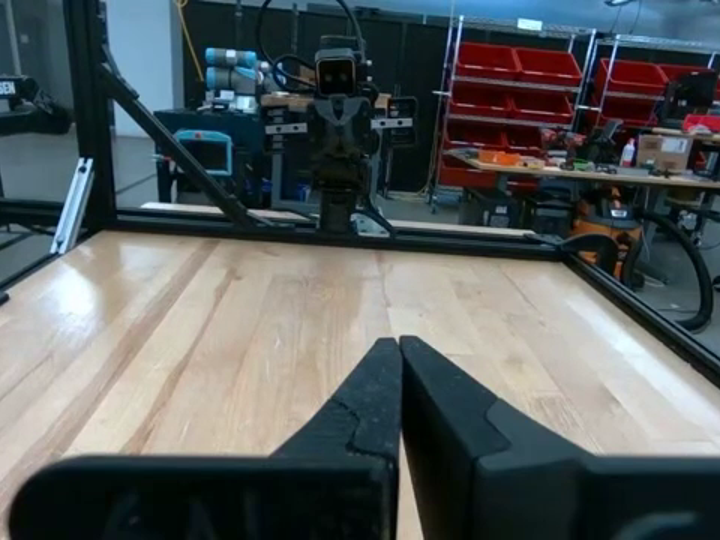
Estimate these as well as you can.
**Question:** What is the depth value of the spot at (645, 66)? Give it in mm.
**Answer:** 3945 mm

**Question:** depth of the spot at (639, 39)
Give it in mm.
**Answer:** 4221 mm

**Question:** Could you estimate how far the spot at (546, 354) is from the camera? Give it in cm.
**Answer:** 48.8 cm

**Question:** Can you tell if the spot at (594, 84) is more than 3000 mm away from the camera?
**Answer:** yes

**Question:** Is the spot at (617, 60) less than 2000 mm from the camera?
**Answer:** no

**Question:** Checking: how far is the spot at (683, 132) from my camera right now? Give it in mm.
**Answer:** 3293 mm

